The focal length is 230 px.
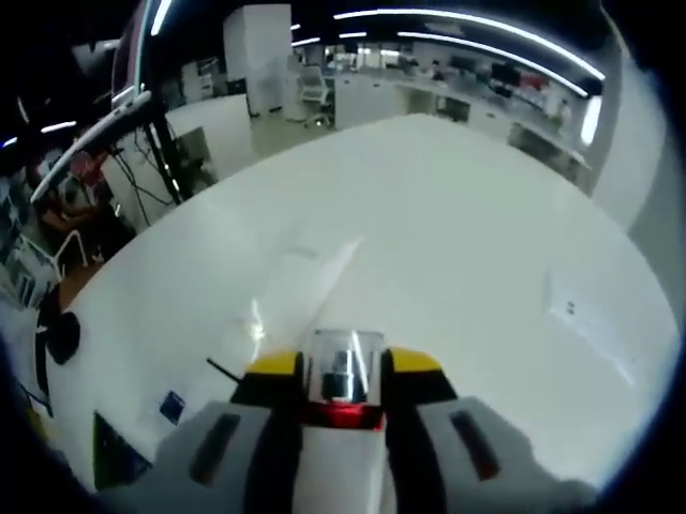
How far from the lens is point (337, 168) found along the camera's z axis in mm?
309

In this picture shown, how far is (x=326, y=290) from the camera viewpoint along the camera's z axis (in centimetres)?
17.3

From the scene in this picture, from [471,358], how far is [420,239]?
0.121 metres

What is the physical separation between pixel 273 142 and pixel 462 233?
266.2 cm

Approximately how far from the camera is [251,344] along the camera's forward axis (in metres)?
0.128

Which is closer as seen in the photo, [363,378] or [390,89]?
[363,378]

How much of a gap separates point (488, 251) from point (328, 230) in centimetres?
16.8

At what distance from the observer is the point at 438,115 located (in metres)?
2.443

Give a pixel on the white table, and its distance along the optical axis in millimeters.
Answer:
(450,214), 239 millimeters

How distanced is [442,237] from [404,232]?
0.131ft

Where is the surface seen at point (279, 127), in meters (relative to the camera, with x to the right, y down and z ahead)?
(-0.893, -1.806, 2.782)

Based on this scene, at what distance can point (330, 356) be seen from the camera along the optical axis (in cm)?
8.8

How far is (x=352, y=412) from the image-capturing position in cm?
7.5

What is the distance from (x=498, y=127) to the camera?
1.305 m

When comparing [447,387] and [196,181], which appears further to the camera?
[196,181]

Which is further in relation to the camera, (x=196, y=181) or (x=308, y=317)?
(x=196, y=181)

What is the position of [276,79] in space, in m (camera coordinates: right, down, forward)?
(-1.200, -3.190, 3.082)

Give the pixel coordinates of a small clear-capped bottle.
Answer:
(343, 369)

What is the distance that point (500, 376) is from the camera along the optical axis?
0.382ft
